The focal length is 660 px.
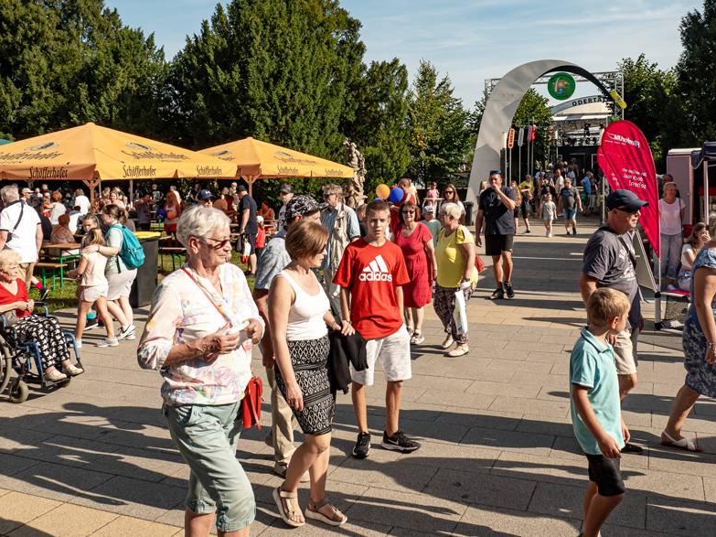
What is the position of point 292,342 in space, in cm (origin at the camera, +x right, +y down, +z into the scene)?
(-35, 40, 355)

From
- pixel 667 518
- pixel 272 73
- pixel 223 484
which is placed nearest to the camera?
pixel 223 484

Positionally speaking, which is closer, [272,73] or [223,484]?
[223,484]

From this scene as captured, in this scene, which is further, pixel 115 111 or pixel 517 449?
pixel 115 111

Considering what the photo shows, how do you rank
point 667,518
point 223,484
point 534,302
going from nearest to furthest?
1. point 223,484
2. point 667,518
3. point 534,302

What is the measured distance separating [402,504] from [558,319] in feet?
19.1

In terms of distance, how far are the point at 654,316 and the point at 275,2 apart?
1112 inches

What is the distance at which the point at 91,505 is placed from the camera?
3960mm

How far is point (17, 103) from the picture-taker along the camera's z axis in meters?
39.5

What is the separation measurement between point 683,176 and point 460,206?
8.01m

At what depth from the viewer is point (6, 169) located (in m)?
10.1

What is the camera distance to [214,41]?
30478 mm

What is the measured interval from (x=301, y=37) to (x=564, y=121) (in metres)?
21.4

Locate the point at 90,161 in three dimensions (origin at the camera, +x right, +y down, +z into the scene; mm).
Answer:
(-3931, -1573, 9831)

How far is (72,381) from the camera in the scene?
21.6 feet

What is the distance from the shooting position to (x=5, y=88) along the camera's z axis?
1556 inches

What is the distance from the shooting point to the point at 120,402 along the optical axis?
5.87 metres

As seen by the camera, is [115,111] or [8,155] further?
[115,111]

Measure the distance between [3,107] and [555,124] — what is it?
35.0 metres

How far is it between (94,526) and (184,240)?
194cm

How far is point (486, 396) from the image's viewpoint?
579 cm

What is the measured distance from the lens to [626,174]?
895 centimetres

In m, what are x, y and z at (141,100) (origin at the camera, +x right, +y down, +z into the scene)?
(-11.95, -9.30, 36.83)
